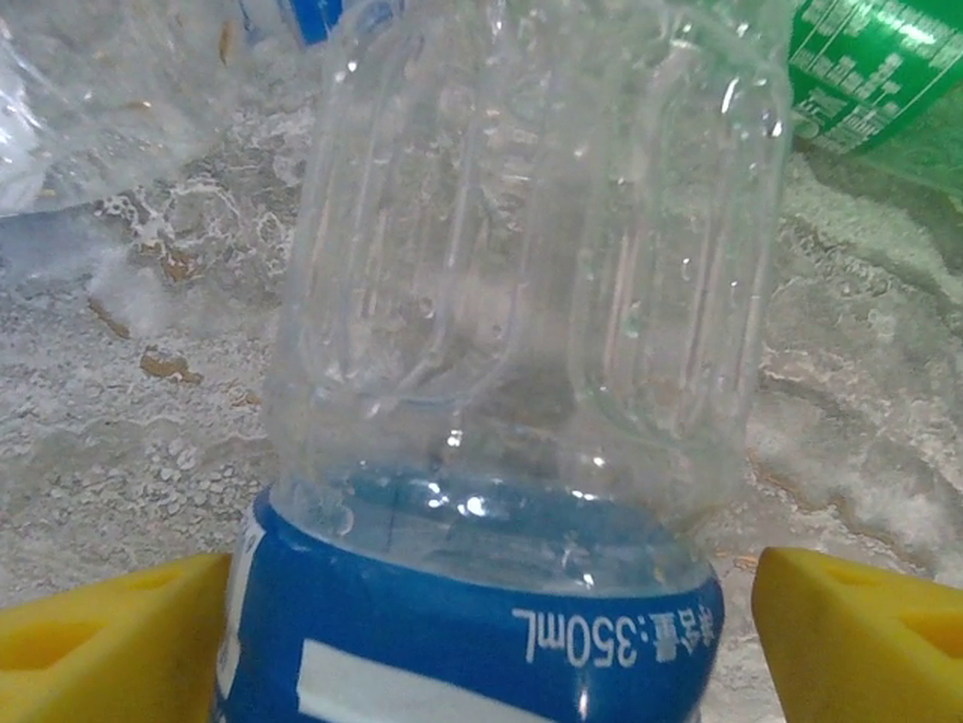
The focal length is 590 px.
[request] What lateral offset separates the green bottle from the gripper's fingertips in inches?
[reply] 2.1 inches right
[request] how much further does the gripper need to advance to be level with the green bottle
(in inches)
[reply] 0.9 inches
